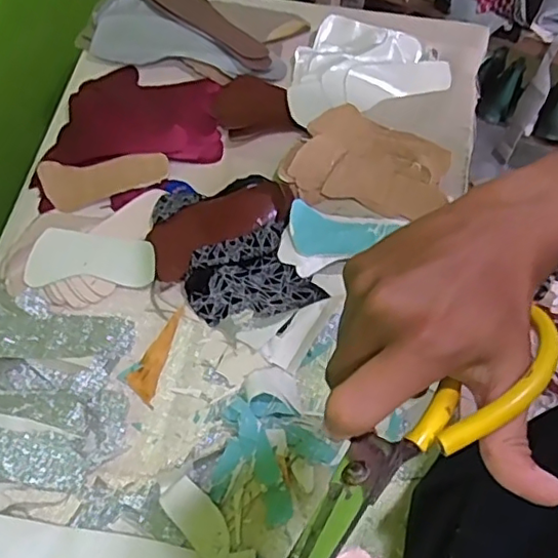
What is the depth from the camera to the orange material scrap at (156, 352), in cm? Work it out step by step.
Edges: (180, 308), (146, 404)
Physical span parallel to the image plane: about 12.2 cm
Apparent span = sqrt((180 - 146)^2 + (404 - 308)^2) = 102 px
Focal length: about 600 px
Distance = focal length * physical span / apparent span = 600 * 12.2 / 102 = 71.8 cm
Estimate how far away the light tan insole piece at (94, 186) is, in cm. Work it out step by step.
Edges: (39, 183), (168, 173)
Physical span parallel to the image plane: about 17.5 cm
Apparent span = sqrt((168 - 39)^2 + (183 - 173)^2) = 129 px
Distance = focal length * physical span / apparent span = 600 * 17.5 / 129 = 81.4 cm
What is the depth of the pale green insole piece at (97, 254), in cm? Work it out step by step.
Edges: (27, 257), (155, 257)
Physical span parallel to the image plane: about 15.7 cm
Apparent span = 155 - 27 = 128 px
Distance = focal length * physical span / apparent span = 600 * 15.7 / 128 = 73.6 cm
